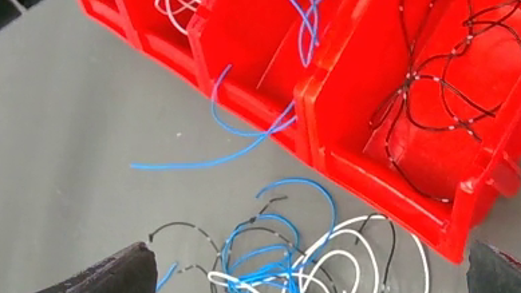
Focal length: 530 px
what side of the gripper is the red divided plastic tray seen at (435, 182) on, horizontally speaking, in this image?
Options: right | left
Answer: right
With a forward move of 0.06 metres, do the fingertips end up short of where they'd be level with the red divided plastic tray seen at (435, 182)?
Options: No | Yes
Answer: Yes
